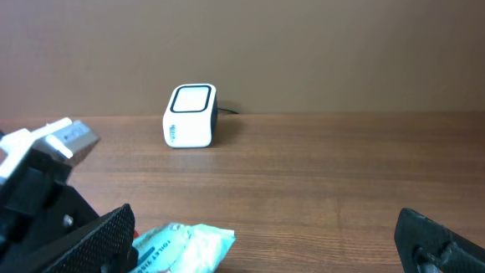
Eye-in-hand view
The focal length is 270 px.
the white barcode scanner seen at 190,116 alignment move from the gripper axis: 5.5 inches left and 5.0 inches down
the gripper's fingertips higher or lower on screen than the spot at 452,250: higher
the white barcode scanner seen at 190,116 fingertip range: 16.7 inches
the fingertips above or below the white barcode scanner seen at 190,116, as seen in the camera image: below
